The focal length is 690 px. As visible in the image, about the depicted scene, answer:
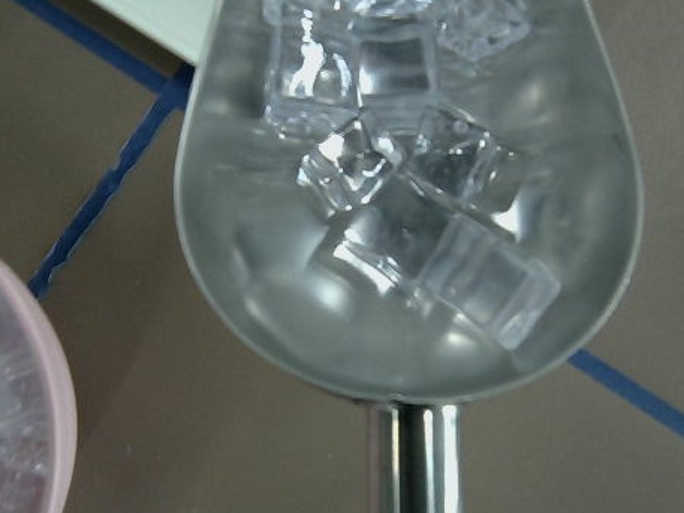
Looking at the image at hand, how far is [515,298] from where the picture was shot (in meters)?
0.17

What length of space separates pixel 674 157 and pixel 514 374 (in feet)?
0.80

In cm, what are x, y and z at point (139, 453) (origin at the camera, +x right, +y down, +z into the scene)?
(-9.7, 9.5, 33.2)

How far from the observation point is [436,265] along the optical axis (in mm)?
171

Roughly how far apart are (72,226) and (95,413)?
92 millimetres

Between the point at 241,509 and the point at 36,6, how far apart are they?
0.27 meters

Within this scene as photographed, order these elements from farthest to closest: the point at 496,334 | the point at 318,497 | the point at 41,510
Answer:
the point at 318,497, the point at 41,510, the point at 496,334

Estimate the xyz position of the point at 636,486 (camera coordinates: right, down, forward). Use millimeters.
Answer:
(144, 113, 333)

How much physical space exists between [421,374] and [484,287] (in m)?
0.04

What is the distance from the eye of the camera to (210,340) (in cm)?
33.9

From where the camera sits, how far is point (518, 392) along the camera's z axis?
33.7cm

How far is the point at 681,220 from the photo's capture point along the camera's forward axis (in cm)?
34.8

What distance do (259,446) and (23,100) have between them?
8.19 inches

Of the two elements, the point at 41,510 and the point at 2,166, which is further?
the point at 2,166

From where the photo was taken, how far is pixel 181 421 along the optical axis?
0.33 metres

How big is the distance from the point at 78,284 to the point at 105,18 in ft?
0.44

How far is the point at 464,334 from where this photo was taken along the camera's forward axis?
0.503 feet

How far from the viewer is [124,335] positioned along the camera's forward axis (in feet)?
1.11

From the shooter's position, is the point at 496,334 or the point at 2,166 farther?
the point at 2,166

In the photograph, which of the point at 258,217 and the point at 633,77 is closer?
the point at 258,217

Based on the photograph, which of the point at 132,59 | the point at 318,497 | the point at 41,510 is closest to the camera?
the point at 41,510

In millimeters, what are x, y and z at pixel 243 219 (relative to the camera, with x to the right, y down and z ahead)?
(-25, -9, 174)

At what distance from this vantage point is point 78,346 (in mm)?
337
